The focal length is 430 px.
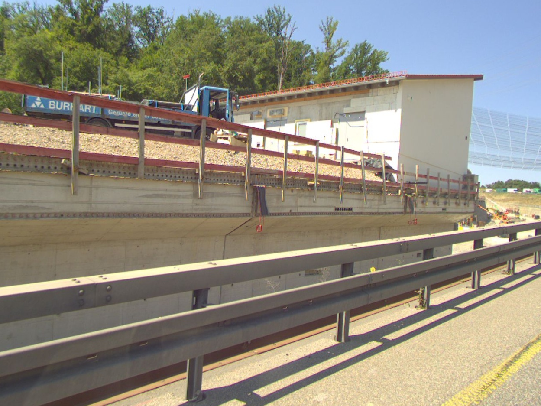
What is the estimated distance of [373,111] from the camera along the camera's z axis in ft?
69.8

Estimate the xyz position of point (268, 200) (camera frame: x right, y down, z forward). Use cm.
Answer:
(-9, -7, 1272)

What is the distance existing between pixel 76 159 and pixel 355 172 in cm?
1274

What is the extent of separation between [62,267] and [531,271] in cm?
976

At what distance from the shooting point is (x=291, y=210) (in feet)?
44.8

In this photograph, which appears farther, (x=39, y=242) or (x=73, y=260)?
(x=73, y=260)

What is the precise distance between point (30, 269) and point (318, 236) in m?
10.6

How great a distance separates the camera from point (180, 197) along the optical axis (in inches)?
406

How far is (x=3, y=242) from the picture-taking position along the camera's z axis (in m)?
8.21

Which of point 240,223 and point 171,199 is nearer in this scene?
point 171,199

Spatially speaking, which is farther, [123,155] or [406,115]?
[406,115]

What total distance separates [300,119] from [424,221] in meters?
8.36

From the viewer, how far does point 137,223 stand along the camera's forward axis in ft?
32.1

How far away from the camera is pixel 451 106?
2508 centimetres

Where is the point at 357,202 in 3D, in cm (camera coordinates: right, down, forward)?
(318, -4, 1656)

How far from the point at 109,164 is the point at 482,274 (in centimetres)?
804

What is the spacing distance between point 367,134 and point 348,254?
6.20 metres

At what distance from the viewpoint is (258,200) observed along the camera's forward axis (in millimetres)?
12292

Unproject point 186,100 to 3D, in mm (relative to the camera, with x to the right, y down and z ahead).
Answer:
(-4193, -4878, 20839)

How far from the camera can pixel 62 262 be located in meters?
9.24

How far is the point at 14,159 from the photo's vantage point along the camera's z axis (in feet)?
24.2

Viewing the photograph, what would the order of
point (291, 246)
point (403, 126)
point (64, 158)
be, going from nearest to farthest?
point (64, 158), point (291, 246), point (403, 126)

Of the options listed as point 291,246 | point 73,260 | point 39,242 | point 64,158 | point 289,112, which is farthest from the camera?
point 289,112
